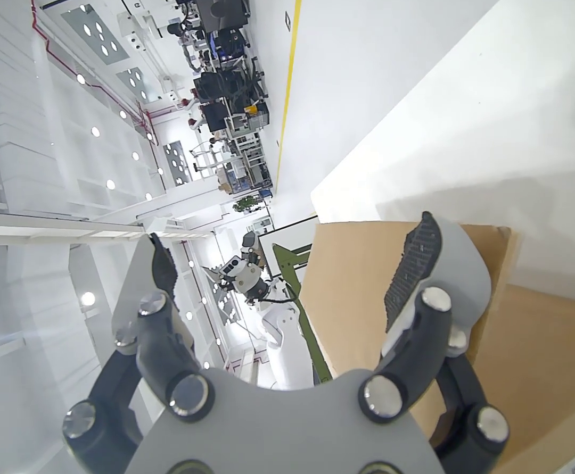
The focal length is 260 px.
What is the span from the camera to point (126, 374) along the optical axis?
7.5 cm

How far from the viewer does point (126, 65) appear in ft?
18.20

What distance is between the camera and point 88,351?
462.0 centimetres

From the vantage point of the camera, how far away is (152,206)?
638.5 centimetres

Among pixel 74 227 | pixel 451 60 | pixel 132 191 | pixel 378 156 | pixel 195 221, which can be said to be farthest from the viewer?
pixel 195 221

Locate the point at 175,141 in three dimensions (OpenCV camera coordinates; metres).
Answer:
(-3.095, -2.604, 6.839)

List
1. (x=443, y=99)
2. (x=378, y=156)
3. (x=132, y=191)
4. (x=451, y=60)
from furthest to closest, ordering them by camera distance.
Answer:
(x=132, y=191)
(x=378, y=156)
(x=443, y=99)
(x=451, y=60)

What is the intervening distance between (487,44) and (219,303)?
26.003 feet

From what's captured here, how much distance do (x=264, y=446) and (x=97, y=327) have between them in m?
6.32

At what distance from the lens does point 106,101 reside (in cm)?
600.8

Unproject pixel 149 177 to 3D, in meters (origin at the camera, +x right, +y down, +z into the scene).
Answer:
(-3.816, -1.623, 6.938)

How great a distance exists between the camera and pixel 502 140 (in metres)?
0.15

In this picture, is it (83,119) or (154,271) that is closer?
(154,271)

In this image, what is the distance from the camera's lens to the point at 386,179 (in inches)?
13.04

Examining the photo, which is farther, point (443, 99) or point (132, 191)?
point (132, 191)

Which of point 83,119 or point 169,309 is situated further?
point 83,119

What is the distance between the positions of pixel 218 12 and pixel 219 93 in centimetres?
110.1

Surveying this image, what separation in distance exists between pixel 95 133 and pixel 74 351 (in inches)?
177.74

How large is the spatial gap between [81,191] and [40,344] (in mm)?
2815

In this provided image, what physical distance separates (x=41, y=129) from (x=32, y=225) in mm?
1751

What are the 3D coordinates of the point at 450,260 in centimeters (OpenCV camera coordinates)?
(5.1, 0.8, 7.7)

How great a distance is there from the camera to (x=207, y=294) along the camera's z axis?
7.73 metres

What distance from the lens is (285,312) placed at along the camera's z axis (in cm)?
59.8
